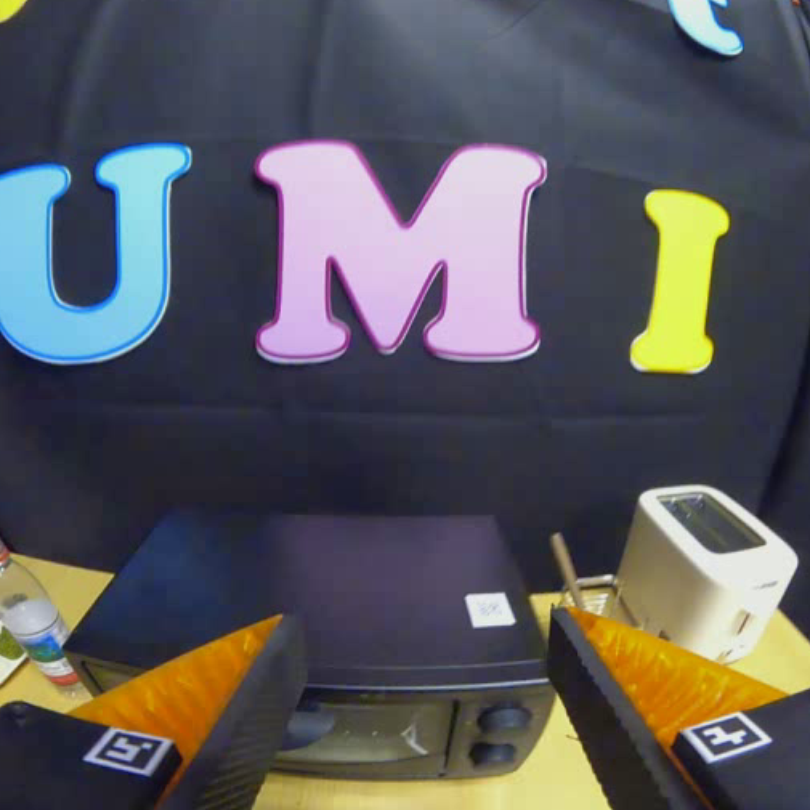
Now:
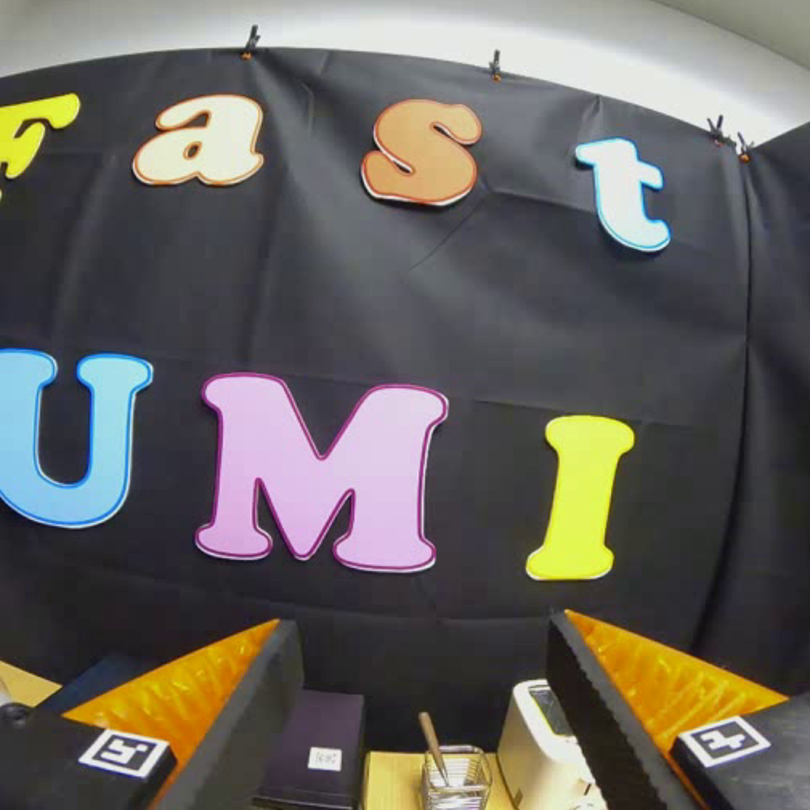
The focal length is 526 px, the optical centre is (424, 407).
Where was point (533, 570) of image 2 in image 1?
[637, 358]
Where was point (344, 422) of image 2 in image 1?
[429, 186]
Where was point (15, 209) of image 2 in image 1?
[8, 47]
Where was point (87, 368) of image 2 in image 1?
[108, 167]
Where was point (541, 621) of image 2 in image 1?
[651, 422]
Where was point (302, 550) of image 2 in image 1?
[387, 341]
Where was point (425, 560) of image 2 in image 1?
[529, 344]
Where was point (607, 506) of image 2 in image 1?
[707, 291]
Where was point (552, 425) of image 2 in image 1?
[651, 198]
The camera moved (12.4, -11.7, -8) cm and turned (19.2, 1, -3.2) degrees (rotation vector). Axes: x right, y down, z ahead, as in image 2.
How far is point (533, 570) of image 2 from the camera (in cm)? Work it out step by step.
In image 1: (637, 358)
Lens distortion: too large to triangulate
Estimated depth ≈ 81.4 cm
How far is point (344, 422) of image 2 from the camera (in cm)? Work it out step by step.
In image 1: (429, 186)
Lens distortion: too large to triangulate
Estimated depth ≈ 78.0 cm
